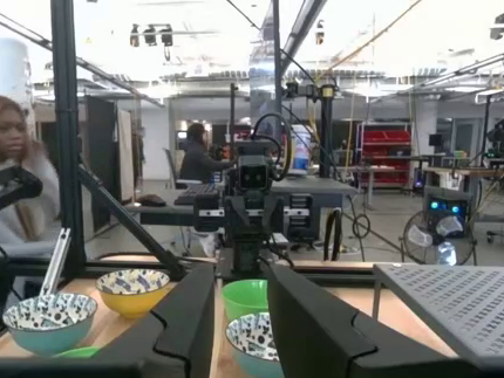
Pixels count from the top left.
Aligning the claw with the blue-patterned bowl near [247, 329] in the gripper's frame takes 44 millimeters to the right and 256 millimeters down.
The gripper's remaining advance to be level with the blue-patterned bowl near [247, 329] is 310 millimeters.
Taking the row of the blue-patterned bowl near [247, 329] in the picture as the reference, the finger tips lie above it.
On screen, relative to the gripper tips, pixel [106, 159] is higher.
